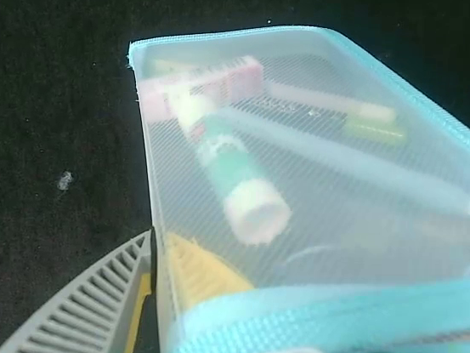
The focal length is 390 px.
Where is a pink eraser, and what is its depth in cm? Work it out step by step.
Location: (232, 81)
Opposite edges: (139, 104), (262, 74)
Size in pixels = sqrt((262 - 139)^2 + (104 - 74)^2) = 127 px
Real size: about 7.2 cm
Depth = focal length * real size / size in pixels = 390 * 7.2 / 127 = 22.1 cm
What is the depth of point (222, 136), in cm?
20.6
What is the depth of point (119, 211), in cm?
24.2
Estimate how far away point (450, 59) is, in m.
0.24
